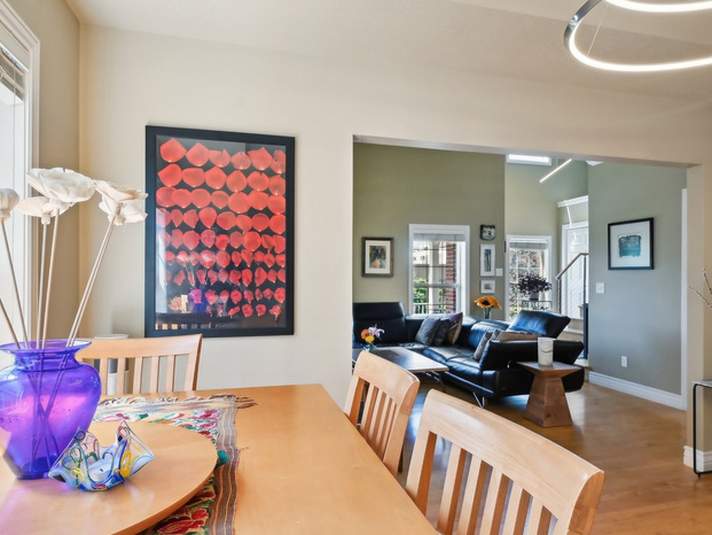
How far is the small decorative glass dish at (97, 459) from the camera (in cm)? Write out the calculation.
Edge pixels: (54, 479), (126, 422)
Actual size ≈ 16.1 cm
Size in the image = √((126 − 54)² + (479 − 422)²) = 92 px
Focal length ≈ 500 px
Depth = focal length × actual size ÷ size in the image = 500 × 16.1 ÷ 92 = 87.5 cm
